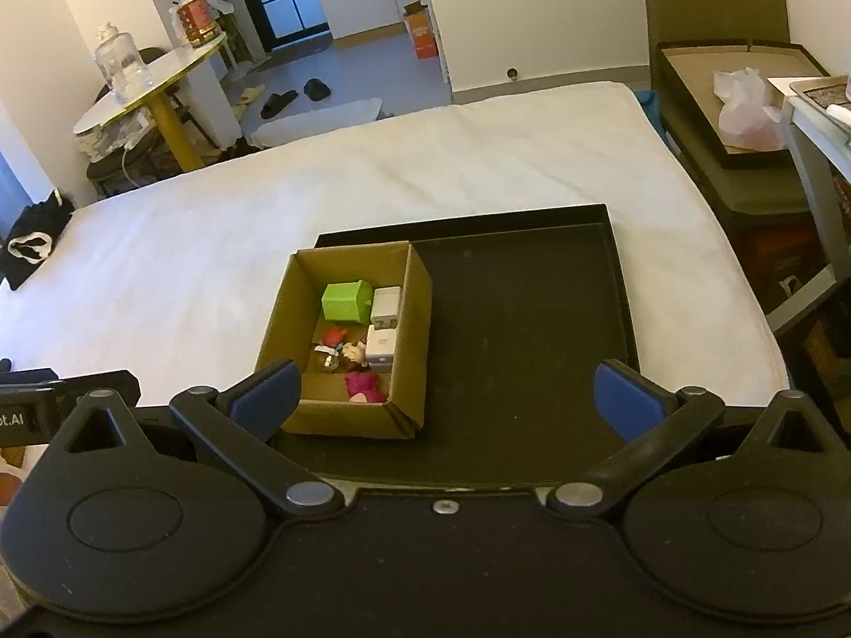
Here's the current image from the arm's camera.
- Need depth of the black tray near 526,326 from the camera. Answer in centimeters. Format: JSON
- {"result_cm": 51.5}
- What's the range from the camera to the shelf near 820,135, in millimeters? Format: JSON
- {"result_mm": 320}
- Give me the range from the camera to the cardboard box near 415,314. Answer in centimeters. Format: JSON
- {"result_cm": 47.7}
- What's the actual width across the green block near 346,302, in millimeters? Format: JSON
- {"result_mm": 61}
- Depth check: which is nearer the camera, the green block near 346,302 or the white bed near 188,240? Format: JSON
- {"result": "green block"}
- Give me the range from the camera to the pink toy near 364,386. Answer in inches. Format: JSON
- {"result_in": 18.4}
